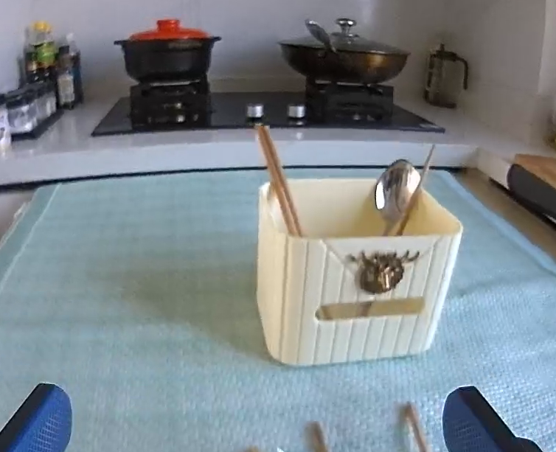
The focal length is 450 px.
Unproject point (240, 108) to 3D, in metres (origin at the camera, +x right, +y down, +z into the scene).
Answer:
(-0.087, -0.276, 1.044)

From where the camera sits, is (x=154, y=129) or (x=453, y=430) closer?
(x=453, y=430)

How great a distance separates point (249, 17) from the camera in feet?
4.039

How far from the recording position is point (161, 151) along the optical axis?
768 millimetres

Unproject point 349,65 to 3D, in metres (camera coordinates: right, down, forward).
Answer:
(0.159, -0.356, 0.962)

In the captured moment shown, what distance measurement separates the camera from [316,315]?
36.1 centimetres

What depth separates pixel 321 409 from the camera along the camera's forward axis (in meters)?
0.338

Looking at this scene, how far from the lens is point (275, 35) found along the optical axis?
1.269 m

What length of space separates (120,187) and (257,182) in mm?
233

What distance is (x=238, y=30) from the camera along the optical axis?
48.91 inches

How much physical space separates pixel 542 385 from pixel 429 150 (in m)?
0.589

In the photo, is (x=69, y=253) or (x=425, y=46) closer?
(x=69, y=253)

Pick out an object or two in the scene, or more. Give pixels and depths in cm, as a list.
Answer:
- spoon (392, 192): 44.0 cm
- red-lidded pot (169, 49): 91.8 cm
- stove (265, 111): 100.1 cm
- cream utensil holder (358, 281): 34.7 cm
- wok (343, 57): 94.1 cm
- light blue mat (125, 333): 40.7 cm

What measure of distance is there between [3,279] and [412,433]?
475mm

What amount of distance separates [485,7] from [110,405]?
1305mm

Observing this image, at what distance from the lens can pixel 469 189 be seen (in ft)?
2.651

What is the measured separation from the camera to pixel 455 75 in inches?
49.49

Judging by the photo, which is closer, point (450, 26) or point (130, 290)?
point (130, 290)
